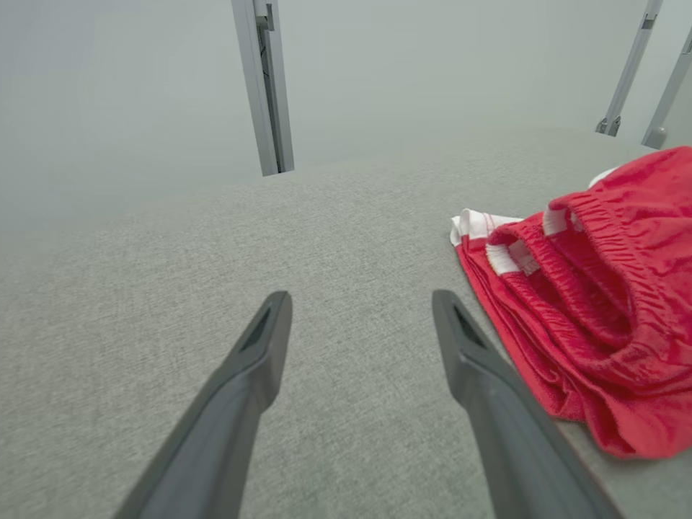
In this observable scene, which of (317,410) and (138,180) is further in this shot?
(138,180)

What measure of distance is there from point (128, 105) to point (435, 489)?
0.60 metres

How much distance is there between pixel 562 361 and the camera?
151 millimetres

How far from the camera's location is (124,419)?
0.475 feet

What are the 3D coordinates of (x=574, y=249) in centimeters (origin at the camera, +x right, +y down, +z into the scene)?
(11.8, -0.5, 17.3)

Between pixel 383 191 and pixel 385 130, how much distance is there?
466mm

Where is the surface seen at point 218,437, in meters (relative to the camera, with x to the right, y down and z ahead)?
(-0.023, 0.031, 0.062)

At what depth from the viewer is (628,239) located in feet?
0.52

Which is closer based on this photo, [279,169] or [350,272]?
[350,272]

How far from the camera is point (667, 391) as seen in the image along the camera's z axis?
0.13 meters

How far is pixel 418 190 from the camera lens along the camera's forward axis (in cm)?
30.8

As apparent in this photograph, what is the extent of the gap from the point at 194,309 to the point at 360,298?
90 mm

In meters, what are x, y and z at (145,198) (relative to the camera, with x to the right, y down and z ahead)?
(-0.321, -0.098, 0.589)

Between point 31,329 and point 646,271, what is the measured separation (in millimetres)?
305

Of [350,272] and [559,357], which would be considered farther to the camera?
[350,272]

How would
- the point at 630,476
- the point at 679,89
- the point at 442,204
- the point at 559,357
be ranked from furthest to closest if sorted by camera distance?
the point at 679,89, the point at 442,204, the point at 559,357, the point at 630,476

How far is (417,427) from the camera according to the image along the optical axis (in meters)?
0.14

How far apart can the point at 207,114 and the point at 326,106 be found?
205 millimetres

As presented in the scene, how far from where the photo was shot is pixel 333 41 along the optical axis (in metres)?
0.60

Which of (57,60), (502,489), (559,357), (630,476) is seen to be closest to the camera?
(502,489)

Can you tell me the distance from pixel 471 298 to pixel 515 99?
2.640 ft

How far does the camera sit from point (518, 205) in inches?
11.09

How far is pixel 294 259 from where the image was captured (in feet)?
0.75
